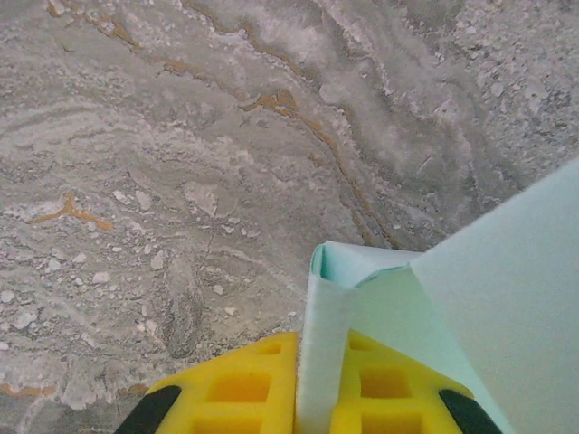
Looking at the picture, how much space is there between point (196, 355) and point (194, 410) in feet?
0.147

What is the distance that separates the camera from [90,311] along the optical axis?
0.096 m

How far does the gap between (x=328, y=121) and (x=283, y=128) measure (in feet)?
0.043

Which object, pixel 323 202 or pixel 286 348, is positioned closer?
pixel 286 348

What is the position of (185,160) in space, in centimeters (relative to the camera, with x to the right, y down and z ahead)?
(-3.0, -1.6, 9.7)

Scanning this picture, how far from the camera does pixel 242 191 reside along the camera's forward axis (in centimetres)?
9.9

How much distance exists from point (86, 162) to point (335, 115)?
6.9 centimetres

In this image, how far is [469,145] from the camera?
0.105 meters

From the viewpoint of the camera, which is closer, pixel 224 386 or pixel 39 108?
pixel 224 386

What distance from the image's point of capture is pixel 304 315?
0.102 m

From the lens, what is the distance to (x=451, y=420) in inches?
2.08

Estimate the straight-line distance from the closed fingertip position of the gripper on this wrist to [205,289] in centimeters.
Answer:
3.1

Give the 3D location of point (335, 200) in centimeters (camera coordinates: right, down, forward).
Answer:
(1.2, -0.5, 10.2)

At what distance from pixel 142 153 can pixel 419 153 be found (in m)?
0.078

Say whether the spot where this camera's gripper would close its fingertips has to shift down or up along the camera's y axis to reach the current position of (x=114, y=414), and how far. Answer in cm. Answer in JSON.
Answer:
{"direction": "down", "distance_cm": 2.0}

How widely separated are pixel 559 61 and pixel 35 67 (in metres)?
0.150

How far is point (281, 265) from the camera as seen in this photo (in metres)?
0.101

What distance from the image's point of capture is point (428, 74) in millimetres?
103

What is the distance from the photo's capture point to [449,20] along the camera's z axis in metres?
0.103

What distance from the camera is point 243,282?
0.329 ft

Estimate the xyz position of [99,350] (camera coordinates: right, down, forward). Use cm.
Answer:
(-5.3, 3.7, 9.7)

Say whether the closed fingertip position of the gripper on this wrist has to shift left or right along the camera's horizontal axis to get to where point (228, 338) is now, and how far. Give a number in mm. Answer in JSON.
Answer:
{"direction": "left", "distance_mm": 20}

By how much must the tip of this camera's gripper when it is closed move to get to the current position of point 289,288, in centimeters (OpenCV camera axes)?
(-0.3, -1.5, 0.9)

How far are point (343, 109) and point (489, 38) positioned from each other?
0.050 meters

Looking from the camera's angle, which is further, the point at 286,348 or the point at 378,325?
the point at 378,325
